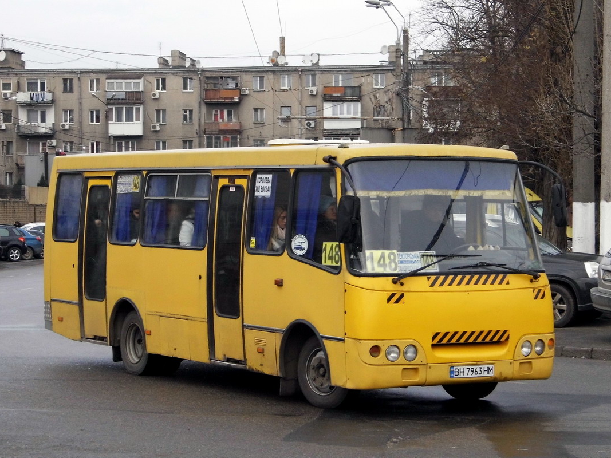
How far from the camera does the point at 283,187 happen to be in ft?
30.0

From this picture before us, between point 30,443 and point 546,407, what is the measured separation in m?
4.54

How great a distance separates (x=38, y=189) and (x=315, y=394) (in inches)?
2300

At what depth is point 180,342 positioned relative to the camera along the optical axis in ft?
34.1

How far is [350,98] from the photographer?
74378mm

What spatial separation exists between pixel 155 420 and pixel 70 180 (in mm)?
5227

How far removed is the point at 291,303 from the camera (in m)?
8.81

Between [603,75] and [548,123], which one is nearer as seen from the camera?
[603,75]

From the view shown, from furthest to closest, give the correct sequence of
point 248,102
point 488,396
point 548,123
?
point 248,102, point 548,123, point 488,396

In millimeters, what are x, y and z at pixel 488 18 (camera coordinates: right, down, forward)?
(4726, -5427, 24629)

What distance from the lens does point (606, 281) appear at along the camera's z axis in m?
13.1

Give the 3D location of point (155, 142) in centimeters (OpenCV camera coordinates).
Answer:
(-1226, -704, 7799)

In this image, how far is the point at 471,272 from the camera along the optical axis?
8.17m

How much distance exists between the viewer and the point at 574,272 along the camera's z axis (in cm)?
1506

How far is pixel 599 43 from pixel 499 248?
1159 centimetres

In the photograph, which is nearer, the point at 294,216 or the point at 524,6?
the point at 294,216

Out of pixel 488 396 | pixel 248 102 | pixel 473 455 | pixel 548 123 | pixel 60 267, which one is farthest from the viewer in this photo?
pixel 248 102

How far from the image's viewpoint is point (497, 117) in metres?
23.4

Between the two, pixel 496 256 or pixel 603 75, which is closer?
pixel 496 256

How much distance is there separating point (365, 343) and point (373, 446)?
1010 mm

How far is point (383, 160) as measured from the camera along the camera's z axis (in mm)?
8360

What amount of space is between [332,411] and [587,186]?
10051 mm

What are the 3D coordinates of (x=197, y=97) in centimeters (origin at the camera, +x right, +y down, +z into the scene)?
(-878, -1070, 7743)
